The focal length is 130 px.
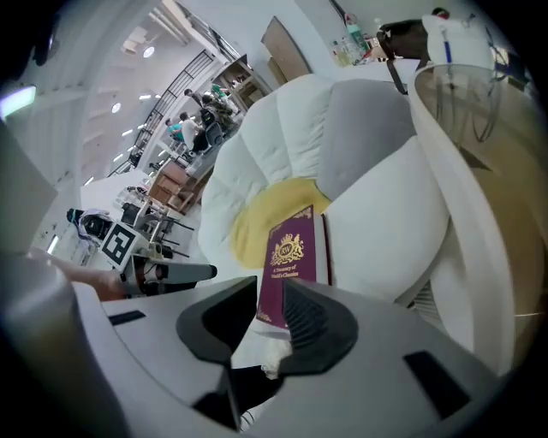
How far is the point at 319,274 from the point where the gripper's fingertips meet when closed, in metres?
0.120

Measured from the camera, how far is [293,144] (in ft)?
1.443

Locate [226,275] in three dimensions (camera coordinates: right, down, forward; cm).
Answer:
(-18.1, 24.2, 47.2)

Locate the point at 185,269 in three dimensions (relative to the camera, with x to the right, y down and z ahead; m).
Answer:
(-0.138, 0.086, 0.176)

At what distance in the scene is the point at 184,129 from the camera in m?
2.138

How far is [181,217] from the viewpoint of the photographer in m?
2.243

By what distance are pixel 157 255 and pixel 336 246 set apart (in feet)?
1.143

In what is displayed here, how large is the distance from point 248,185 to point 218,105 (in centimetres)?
273.3

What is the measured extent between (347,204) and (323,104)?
11.62 inches

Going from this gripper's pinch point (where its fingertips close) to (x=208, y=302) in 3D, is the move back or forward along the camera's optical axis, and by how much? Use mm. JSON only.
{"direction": "back", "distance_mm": 46}

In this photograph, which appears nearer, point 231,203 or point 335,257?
point 335,257

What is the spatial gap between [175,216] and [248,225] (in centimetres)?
259.7

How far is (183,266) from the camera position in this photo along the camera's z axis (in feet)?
0.573

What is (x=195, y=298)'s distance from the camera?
61mm

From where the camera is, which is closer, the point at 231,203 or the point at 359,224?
the point at 359,224

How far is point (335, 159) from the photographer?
30.6 cm

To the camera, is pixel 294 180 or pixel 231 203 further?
pixel 231 203

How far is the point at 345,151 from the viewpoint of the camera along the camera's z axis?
0.268 m

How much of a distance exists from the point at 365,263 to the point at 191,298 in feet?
0.758

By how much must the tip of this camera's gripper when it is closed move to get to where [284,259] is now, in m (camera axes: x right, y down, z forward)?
(0.032, 0.036, 0.144)

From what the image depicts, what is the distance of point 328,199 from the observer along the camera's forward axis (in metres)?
0.367

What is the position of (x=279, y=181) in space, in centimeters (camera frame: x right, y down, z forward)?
(3.2, -14.3, 54.4)

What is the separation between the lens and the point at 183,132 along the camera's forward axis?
2.181 meters

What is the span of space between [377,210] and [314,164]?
0.288 m

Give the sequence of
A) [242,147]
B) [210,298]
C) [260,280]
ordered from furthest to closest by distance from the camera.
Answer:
[242,147] > [260,280] > [210,298]

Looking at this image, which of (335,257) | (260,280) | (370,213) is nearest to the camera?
(370,213)

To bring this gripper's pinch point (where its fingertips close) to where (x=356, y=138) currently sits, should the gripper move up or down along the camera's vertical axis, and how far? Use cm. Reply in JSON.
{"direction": "up", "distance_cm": 22.3}
